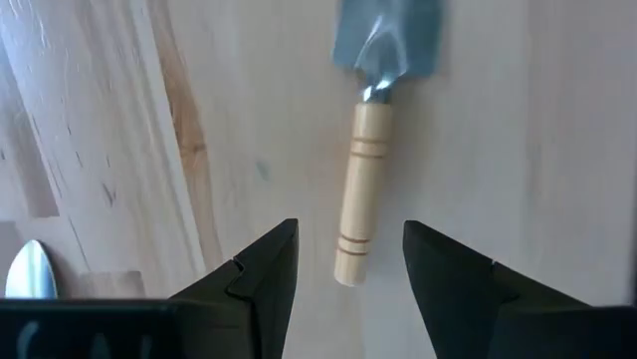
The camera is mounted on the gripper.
[request] Which way and how far, horizontally and vertically, to line the fingers up with the wooden-handled trowel? Use inches. Number only. Use signs: + is left and up.
[reply] [-0.8, 2.5]
[request] If the end effector travels 5 inches straight along where it's pointed, does it stop short of the wooden-handled trowel? Return a boolean.
[reply] false
